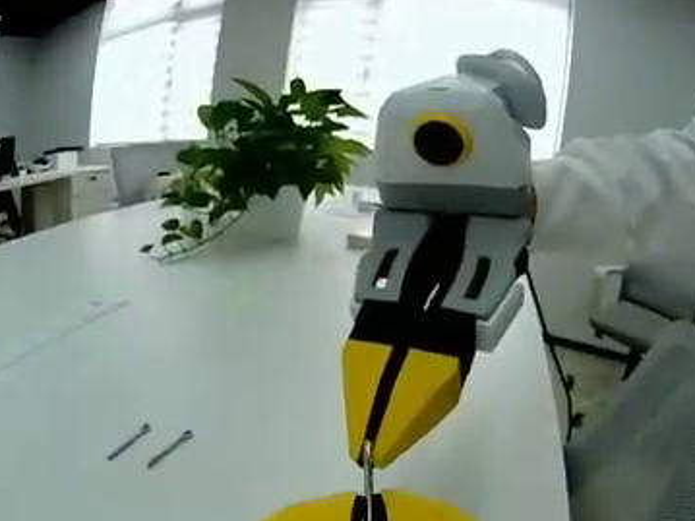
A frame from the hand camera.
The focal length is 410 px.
Measure how far the potted plant at (268,153) and the point at (639,115) are from each other.
=> approx. 2.231 m
Measure how far the point at (438,188) and the point at (324,173) are from each other.
=> approx. 0.711 m
Measure how far the point at (16,210) and the point at (239,314) are from each other.
=> approx. 3.946 m
Measure how far the point at (335,461) and the point at (531,469) are from each other.
=> approx. 0.168 m
Camera-to-potted plant at (268,153) range?
=> approx. 0.806 m
Estimate how far from the lens the point at (324,173) is.
=> approx. 0.878 m
What distance is the point at (531,469) from the camera at?
=> approx. 0.291 m
